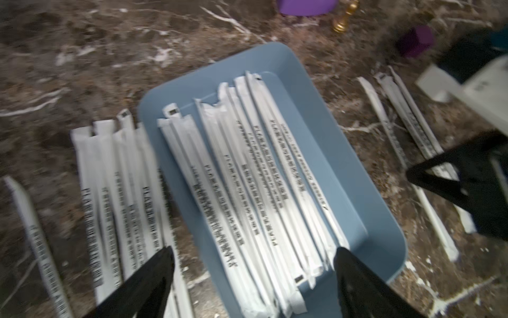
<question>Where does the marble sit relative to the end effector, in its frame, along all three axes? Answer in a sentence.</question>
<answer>Relative to the gripper's fingertips, the marble is positioned 8.0 inches left, 3.7 inches up and 7.4 inches forward.</answer>
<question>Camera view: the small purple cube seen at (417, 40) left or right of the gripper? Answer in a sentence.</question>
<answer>To grasp the small purple cube seen at (417, 40), the jaws have to slide right.</answer>
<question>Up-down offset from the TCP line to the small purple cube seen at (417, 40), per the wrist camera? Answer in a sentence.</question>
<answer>In the gripper's frame, the small purple cube seen at (417, 40) sits relative to its pointing line, up or down, at 4.4 inches up.</answer>
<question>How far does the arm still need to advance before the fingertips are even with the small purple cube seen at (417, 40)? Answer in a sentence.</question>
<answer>Along the gripper's pointing direction, the small purple cube seen at (417, 40) lies ahead of the fingertips by 9.8 inches.</answer>
